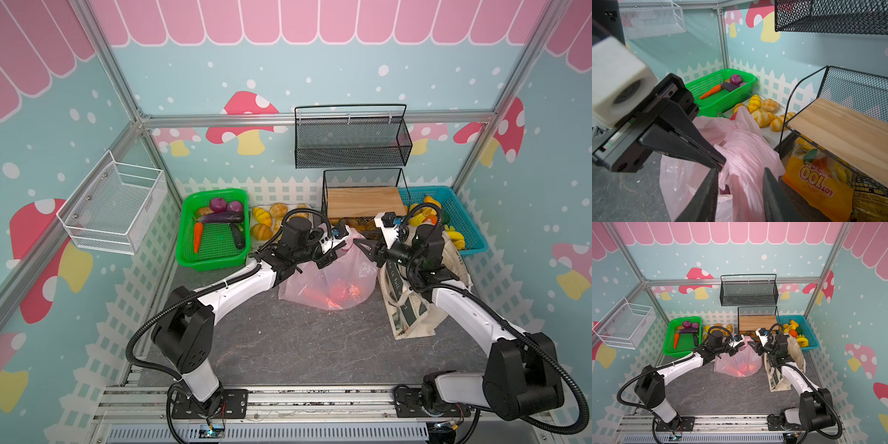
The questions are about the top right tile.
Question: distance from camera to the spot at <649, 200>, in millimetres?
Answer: Its depth is about 339 mm.

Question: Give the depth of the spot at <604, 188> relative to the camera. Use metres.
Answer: About 0.37 m.

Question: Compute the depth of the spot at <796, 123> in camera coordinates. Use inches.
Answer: Roughly 11 in.

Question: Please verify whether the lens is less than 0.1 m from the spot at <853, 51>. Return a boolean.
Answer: false

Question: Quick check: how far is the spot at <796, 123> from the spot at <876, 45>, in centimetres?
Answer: Straight line: 26 cm.

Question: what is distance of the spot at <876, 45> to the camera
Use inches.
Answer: The depth is 11 in.

